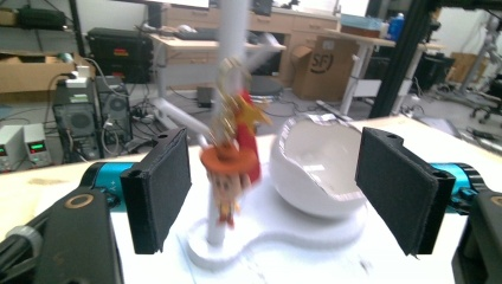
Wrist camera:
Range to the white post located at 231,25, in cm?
around 17.1 cm
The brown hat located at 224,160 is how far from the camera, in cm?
around 18.6 cm
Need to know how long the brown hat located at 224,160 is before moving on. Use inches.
around 1.6 in
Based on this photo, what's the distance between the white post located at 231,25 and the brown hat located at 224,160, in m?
around 0.092 m
